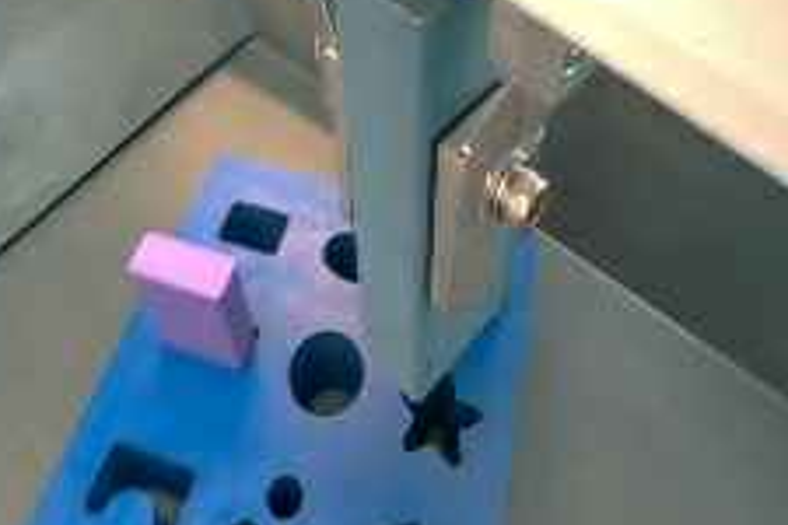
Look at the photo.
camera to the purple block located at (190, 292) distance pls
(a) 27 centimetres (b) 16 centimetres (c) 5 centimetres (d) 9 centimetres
(a) 27 centimetres
